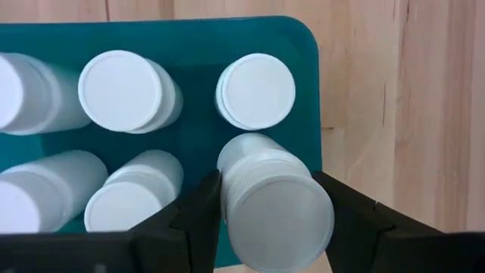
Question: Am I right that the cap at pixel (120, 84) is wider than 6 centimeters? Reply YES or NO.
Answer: NO.

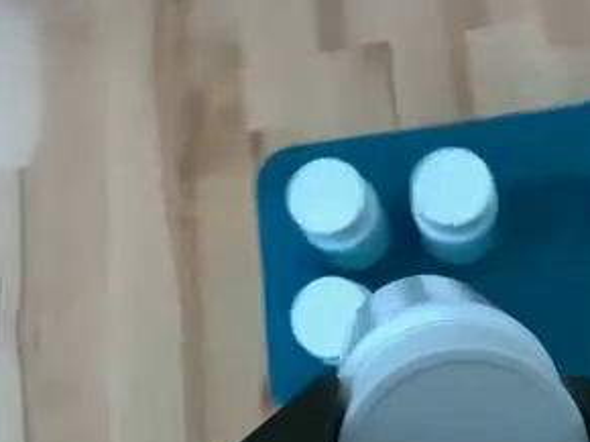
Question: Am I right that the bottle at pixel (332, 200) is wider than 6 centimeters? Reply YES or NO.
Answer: NO.

